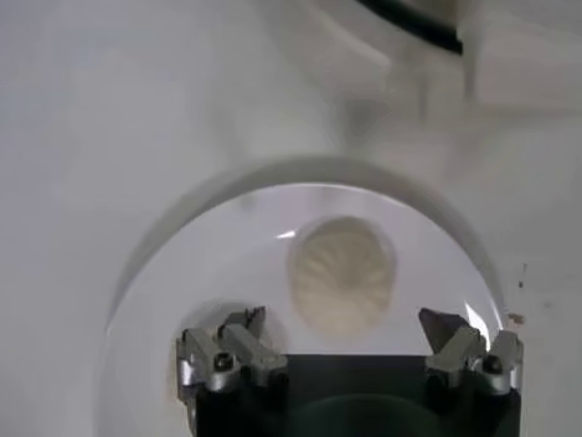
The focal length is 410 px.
Estimate how far from the lens the surface at (149, 117) is.
Options: 0.569 metres | 0.324 metres
0.324 metres
Estimate how far from the lens the surface at (22, 277) is.
Options: 0.568 metres | 0.320 metres
0.320 metres
Estimate how far from the lens the surface at (39, 40) is.
Options: 0.580 metres | 0.321 metres
0.321 metres
Estimate how far from the lens the surface at (391, 323) is.
Options: 0.162 metres | 0.328 metres
0.328 metres
Estimate how far from the lens the surface at (391, 178) is.
Options: 0.569 metres | 0.115 metres | 0.196 metres | 0.334 metres
0.334 metres
Estimate how far from the lens the surface at (53, 286) is.
Options: 0.568 metres | 0.181 metres | 0.321 metres | 0.102 metres
0.321 metres
